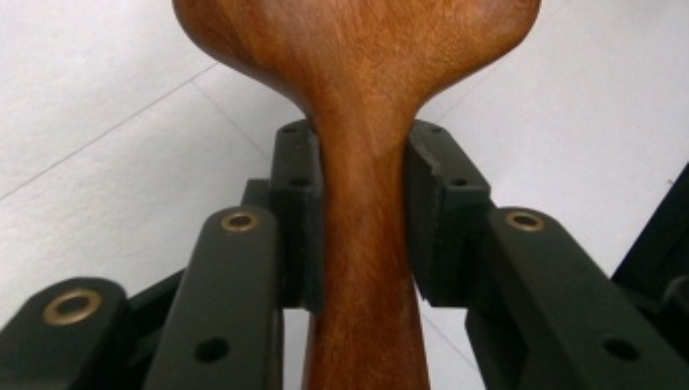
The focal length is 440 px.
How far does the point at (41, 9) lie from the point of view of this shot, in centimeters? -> About 20.1 centimeters from the camera.
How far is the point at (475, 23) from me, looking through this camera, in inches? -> The depth is 3.5 inches.
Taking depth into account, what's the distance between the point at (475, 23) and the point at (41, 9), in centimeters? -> Best guess: 21.0 centimeters.
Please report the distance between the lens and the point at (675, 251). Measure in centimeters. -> It's roughly 22.4 centimeters from the lens.
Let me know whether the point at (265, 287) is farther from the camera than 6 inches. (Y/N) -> N
